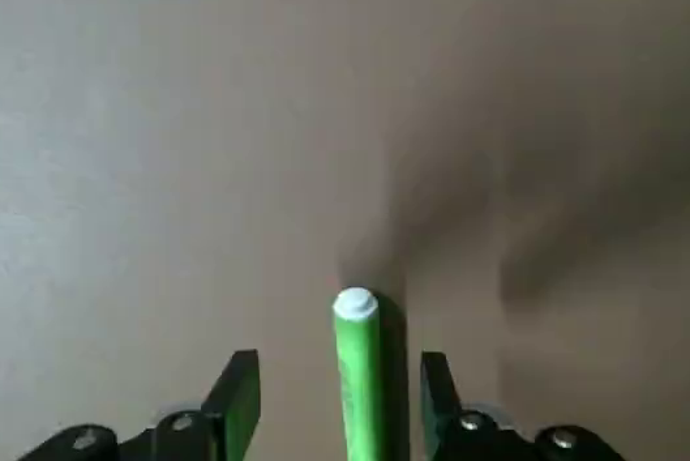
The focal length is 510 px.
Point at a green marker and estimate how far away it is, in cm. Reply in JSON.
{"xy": [355, 308], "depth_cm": 16.9}
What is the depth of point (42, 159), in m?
0.160
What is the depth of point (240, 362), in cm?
13.7
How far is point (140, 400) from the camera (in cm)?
19.5
